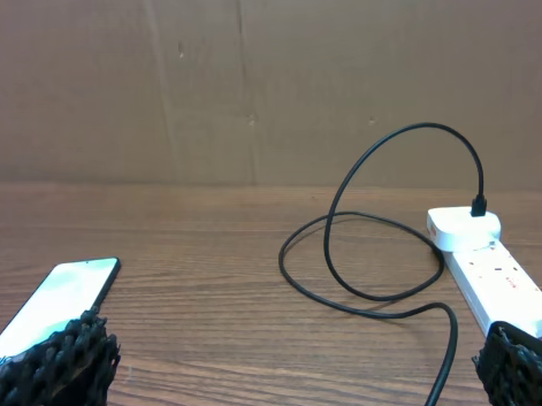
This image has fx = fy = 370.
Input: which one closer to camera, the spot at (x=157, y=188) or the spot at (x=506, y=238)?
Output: spot at (x=506, y=238)
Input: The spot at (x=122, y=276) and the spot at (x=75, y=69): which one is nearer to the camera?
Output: spot at (x=122, y=276)
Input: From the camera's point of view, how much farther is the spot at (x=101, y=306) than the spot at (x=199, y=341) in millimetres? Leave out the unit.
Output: 58
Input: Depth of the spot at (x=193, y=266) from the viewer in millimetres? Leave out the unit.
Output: 450
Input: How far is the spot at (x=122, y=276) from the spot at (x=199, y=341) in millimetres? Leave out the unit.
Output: 152
